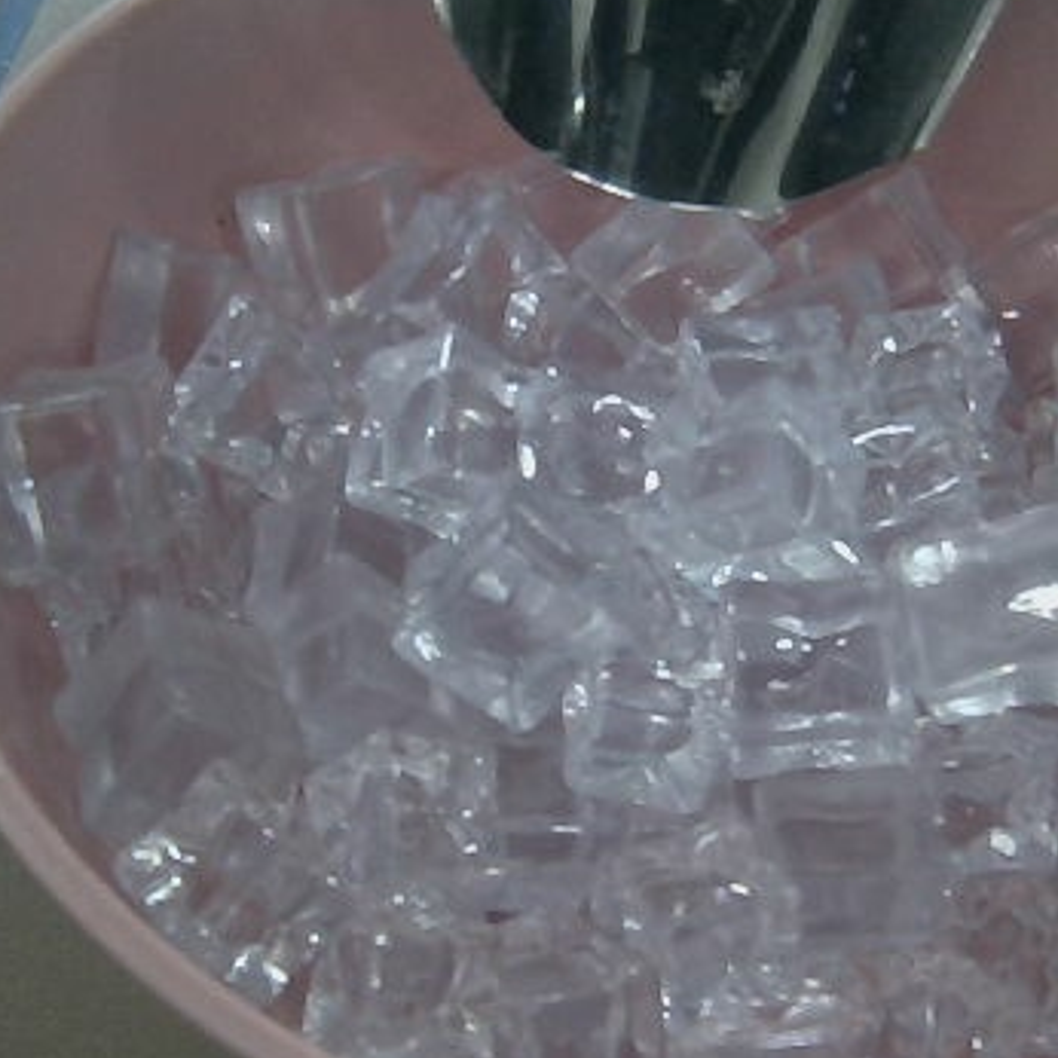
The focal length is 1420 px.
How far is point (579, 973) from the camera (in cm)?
17.2
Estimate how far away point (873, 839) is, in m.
0.18
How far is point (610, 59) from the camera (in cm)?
15.6
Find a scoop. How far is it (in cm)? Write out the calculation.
Pixel: (698, 53)
Endpoints: (463, 58), (973, 58)
Span in pixels = 973 − 463 = 510 px
Real span ≈ 5.7 cm
Depth = focal length × real span ÷ span in pixels = 1420 × 5.7 ÷ 510 = 15.9 cm
